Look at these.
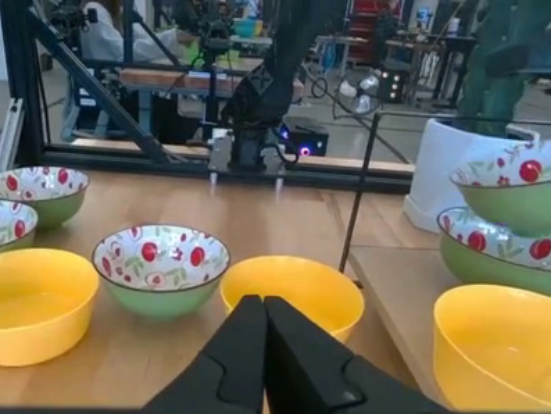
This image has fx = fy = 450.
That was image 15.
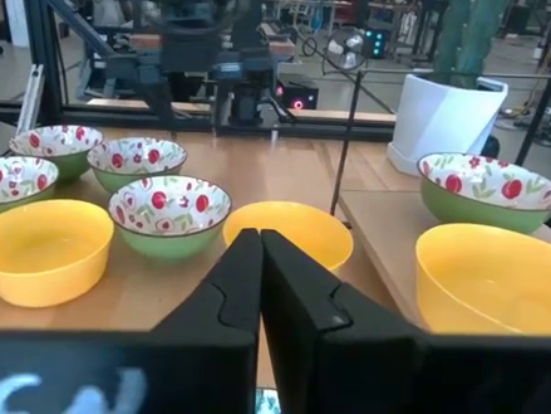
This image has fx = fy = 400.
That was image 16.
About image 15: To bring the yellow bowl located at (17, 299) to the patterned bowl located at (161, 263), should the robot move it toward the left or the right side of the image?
right
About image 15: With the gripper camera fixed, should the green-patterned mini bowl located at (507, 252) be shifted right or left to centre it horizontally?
left
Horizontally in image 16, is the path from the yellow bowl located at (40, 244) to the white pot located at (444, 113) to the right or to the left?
right
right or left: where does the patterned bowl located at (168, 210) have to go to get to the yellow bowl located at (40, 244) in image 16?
left
